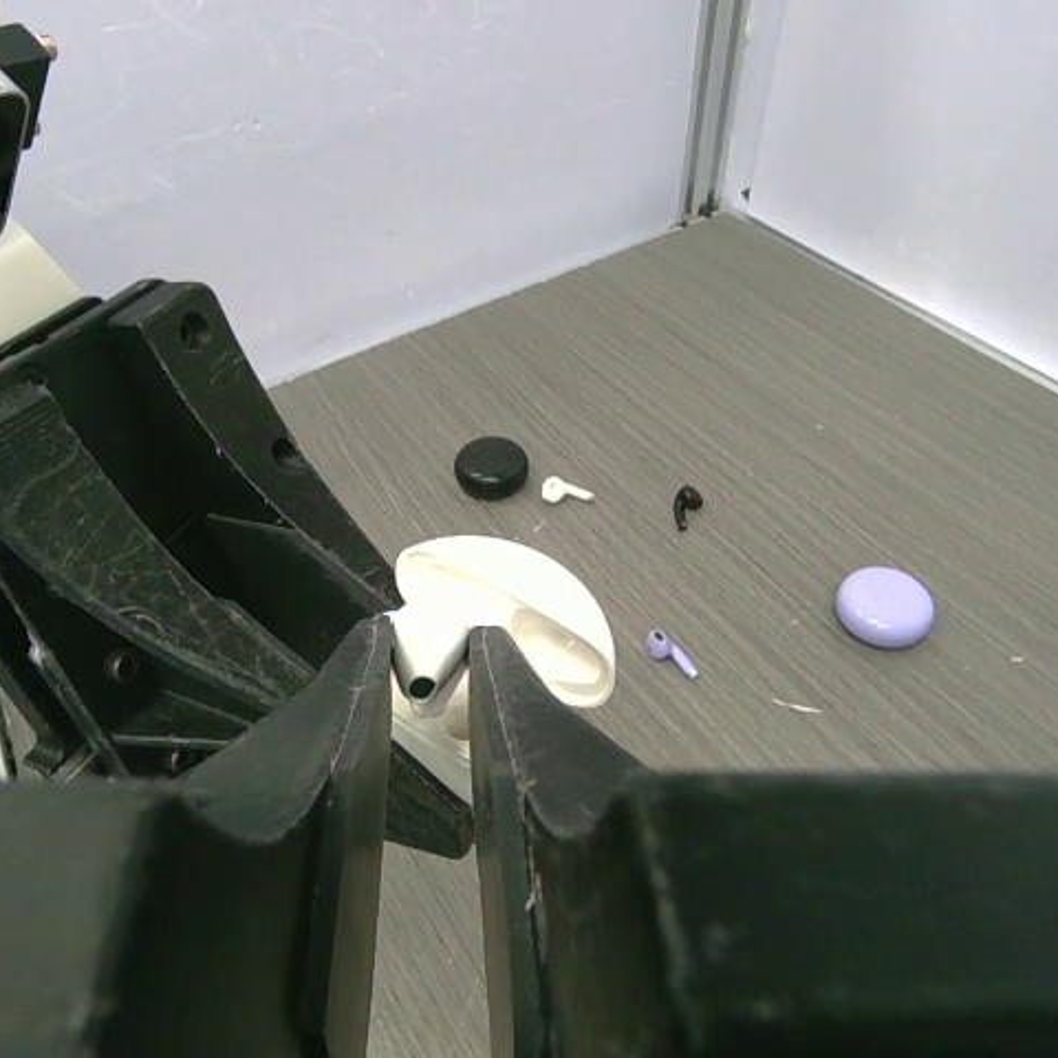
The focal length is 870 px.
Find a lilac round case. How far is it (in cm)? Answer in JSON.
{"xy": [882, 605], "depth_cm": 46.2}
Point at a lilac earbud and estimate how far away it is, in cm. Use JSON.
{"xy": [662, 649], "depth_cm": 46.9}
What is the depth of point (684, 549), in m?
0.526
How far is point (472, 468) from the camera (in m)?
0.567
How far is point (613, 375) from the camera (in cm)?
64.9
